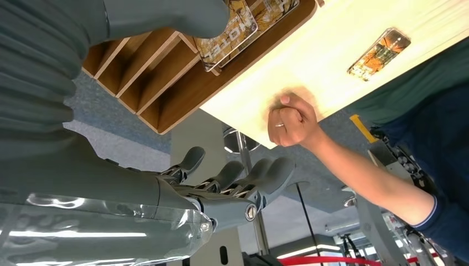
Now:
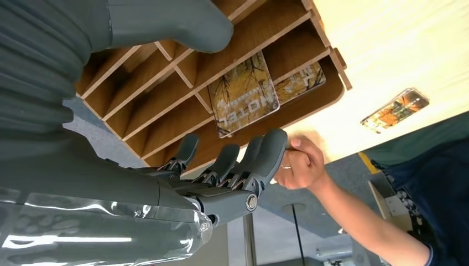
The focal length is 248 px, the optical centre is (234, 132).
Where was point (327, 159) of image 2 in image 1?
[320, 116]
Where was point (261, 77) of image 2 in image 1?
[238, 6]
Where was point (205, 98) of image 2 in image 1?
[189, 39]
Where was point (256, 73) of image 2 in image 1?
[233, 4]
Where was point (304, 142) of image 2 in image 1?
[293, 98]
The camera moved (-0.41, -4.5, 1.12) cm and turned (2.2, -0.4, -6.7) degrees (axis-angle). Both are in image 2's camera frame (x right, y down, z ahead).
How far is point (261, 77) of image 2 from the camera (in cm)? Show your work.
Match in image 1: (238, 6)
Lens distortion: small
Corrected for the turn = (238, 6) rotated by (-2.2, 0.4, 6.7) degrees = (253, 19)
Shift in y = 19 − 77 = -58 px
Pixels from centre = 19 − 132 = -113 px
Depth = (focal length × move down − pixels from centre × move ahead) ÷ shift = (248 × (-4.5) − (-113) × 1.12) ÷ (-58) = (-1116 − (-126.56)) ÷ (-58) = -989.44 ÷ (-58) = 17.1 cm
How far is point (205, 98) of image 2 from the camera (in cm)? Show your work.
Match in image 1: (189, 39)
Lens distortion: small
Corrected for the turn = (189, 39) rotated by (-2.2, 0.4, 6.7) degrees = (202, 45)
Shift in y = 45 − 98 = -53 px
Pixels from centre = 45 − 132 = -87 px
Depth = (focal length × move down − pixels from centre × move ahead) ÷ shift = (248 × (-4.5) − (-87) × 1.12) ÷ (-53) = (-1116 − (-97.44)) ÷ (-53) = -1018.56 ÷ (-53) = 19.2 cm
